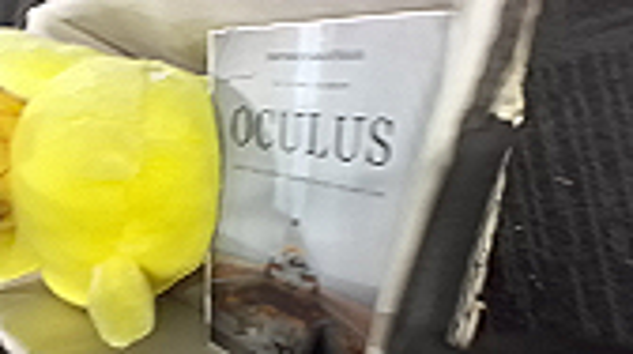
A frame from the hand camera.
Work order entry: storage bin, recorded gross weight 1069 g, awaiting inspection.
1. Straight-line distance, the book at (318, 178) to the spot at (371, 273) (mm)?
65
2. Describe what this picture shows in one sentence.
A bright yellow plush toy sits beside a pale item with a printed cover titled OCULUS inside a light-coloured container, with a dark textured surface to the right.
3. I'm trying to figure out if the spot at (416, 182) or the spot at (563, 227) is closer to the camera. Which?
spot at (416, 182)
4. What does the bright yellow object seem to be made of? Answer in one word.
Plush
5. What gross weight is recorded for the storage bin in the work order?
1069 g
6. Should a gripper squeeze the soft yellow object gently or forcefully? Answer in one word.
Gently
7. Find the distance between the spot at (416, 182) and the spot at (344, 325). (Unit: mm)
107
